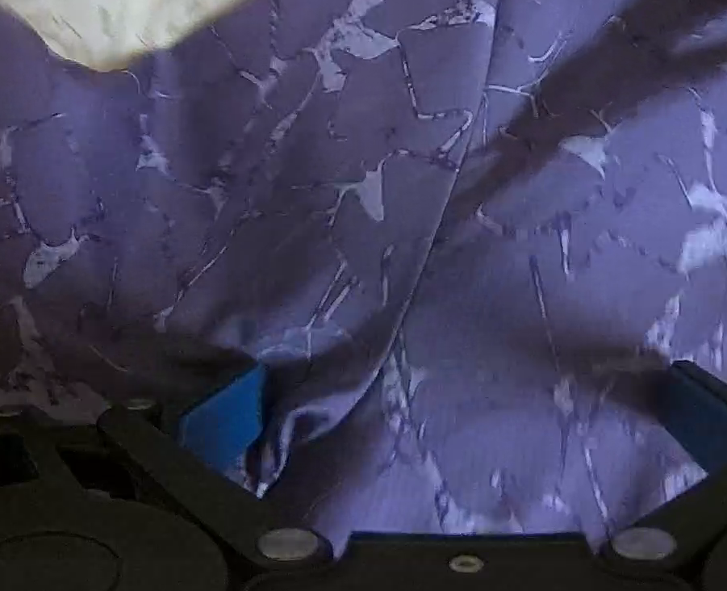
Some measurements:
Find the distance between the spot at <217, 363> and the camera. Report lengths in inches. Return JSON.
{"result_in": 5.7}
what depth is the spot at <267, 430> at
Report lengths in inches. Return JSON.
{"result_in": 5.5}
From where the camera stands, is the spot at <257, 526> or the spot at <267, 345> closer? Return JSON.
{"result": "spot at <257, 526>"}
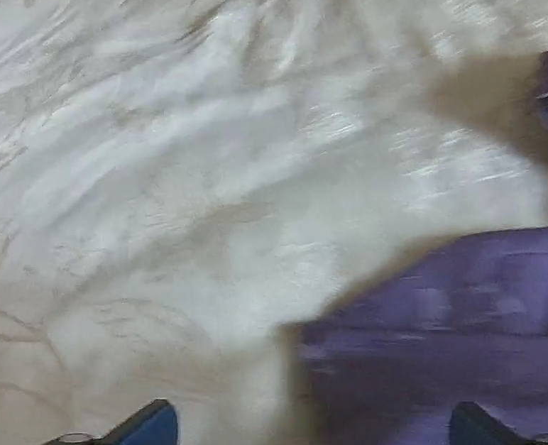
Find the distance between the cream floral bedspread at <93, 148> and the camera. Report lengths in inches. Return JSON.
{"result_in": 11.7}
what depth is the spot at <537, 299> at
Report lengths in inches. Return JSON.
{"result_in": 8.5}
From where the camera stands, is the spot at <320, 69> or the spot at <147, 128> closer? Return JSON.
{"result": "spot at <147, 128>"}
